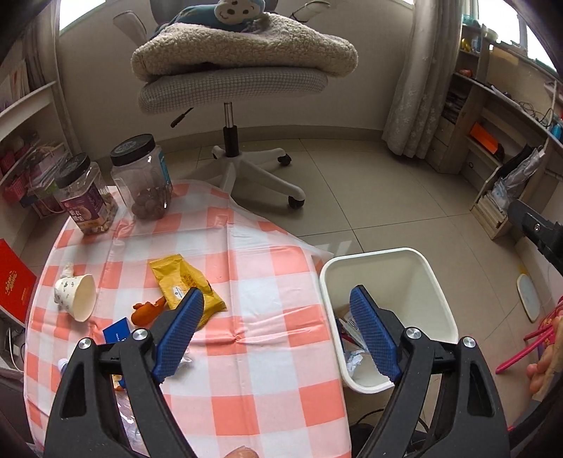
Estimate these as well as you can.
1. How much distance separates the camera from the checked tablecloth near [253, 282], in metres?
0.319 m
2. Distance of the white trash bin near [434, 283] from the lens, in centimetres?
31.4 cm
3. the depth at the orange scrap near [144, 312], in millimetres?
255 mm
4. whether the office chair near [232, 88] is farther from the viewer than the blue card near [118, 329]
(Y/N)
Y
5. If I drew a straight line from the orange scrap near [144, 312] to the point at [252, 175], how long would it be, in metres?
0.614 m
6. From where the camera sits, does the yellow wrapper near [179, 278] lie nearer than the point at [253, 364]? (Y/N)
N
